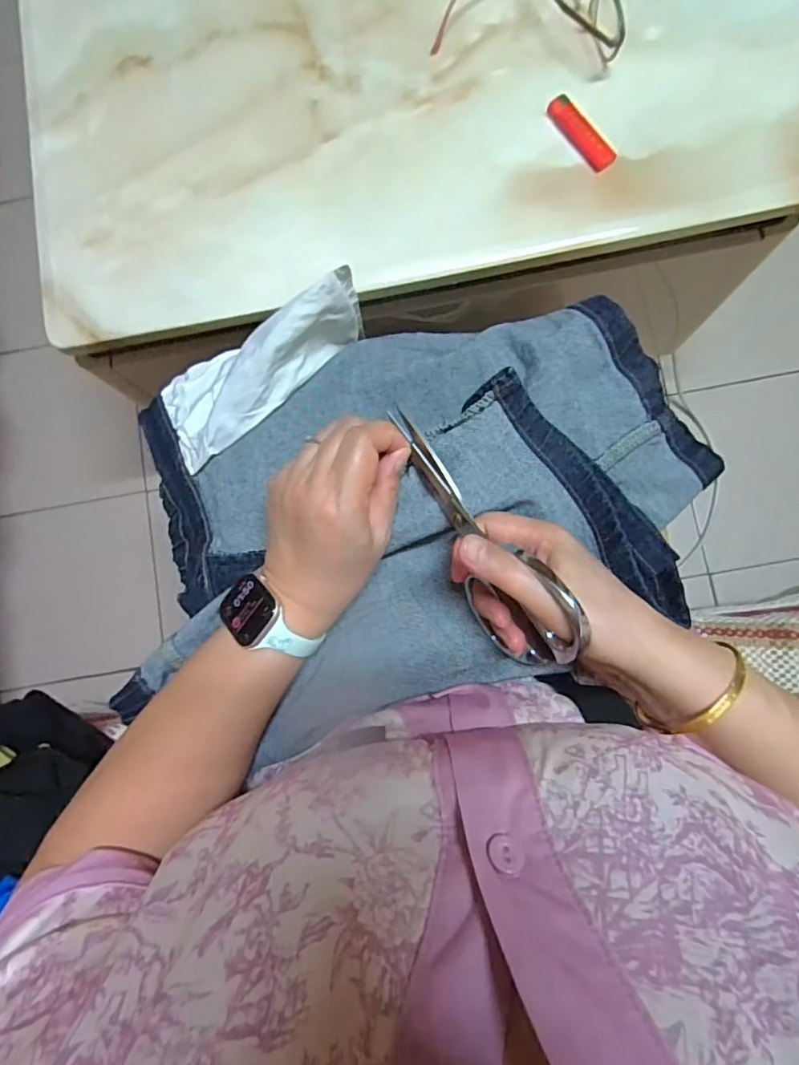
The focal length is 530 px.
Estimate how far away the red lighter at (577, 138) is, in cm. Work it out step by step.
Edges: (551, 100), (609, 167)
Physical size ≈ 7.9 cm
Size in the image = √((609 − 551)² + (167 − 100)²) = 89 px
Distance from the camera = focal length × physical size / size in the image = 530 × 7.9 / 89 = 47.0 cm
